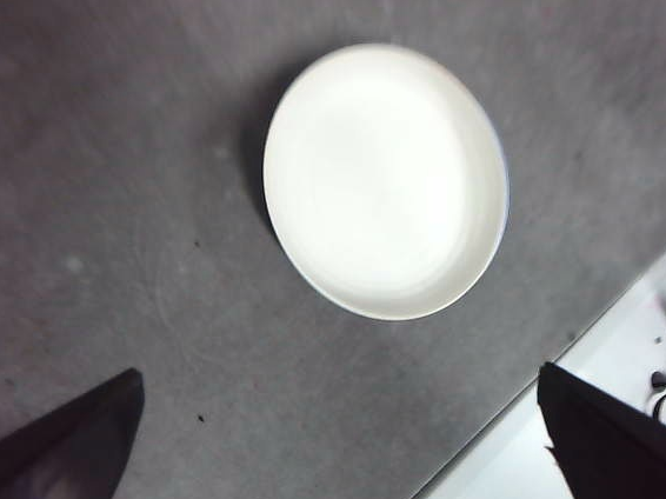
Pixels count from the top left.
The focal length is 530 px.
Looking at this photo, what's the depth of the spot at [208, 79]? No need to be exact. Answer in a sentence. The z-distance from the camera to the spot at [208, 79] is 0.40 metres.
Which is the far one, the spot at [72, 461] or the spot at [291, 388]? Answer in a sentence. Given the spot at [72, 461] and the spot at [291, 388], the farther one from the lens is the spot at [291, 388].
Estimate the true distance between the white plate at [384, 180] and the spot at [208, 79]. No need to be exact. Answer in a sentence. The distance of the white plate at [384, 180] from the spot at [208, 79] is about 0.15 metres.
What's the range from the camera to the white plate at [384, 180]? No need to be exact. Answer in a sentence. The range from the camera to the white plate at [384, 180] is 0.43 metres.
